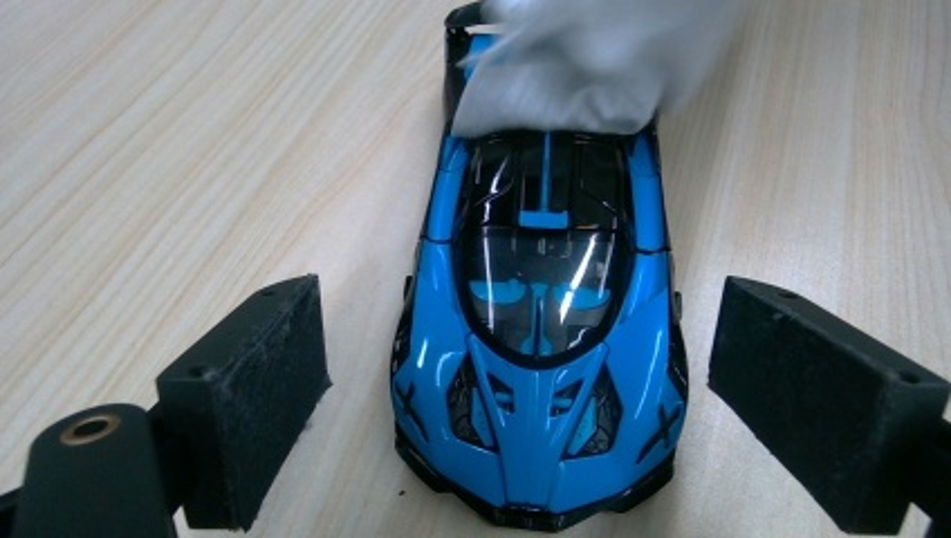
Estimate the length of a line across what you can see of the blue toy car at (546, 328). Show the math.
True span ≈ 6.2 cm
Opposite edges: (398, 328), (678, 328)
Span in pixels = 678 - 398 = 280 px
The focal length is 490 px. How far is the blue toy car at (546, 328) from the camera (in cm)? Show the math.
Depth = focal length * true span / span in pixels = 490 * 6.2 / 280 = 10.8 cm
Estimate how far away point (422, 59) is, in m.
0.196
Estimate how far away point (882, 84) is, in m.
0.170
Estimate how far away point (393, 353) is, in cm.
11.9
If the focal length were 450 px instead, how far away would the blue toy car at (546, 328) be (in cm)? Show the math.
Depth = focal length * true span / span in pixels = 450 * 6.2 / 280 = 10.0 cm
